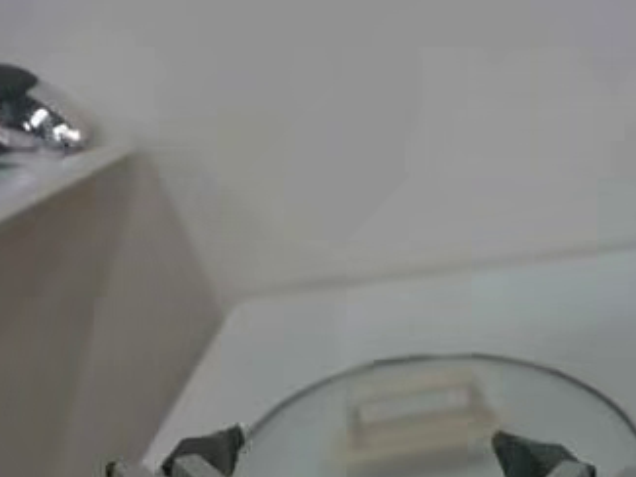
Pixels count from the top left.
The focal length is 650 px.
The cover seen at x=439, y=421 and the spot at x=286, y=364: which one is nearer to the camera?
The cover seen at x=439, y=421
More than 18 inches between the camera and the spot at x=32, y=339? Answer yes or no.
Yes
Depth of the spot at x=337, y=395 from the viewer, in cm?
50.4 centimeters
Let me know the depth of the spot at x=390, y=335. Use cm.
59.9 centimeters
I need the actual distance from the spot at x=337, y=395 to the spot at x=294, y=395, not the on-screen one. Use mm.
37 millimeters
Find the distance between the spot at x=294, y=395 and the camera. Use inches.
20.4 inches
